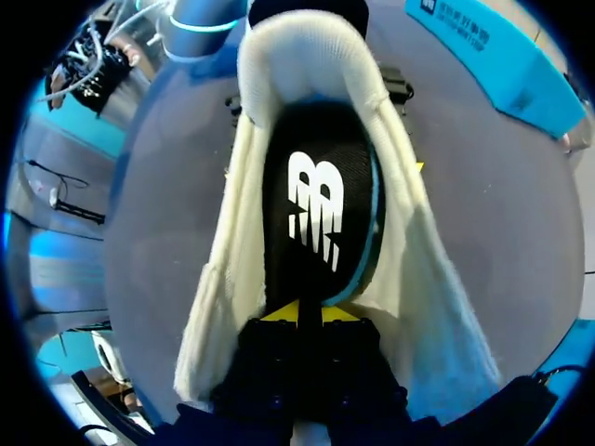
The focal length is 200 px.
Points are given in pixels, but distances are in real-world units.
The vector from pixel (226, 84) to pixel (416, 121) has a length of 23.8cm.
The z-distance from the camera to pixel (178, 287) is 15.7cm.
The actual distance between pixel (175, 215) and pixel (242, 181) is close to 15.4cm.
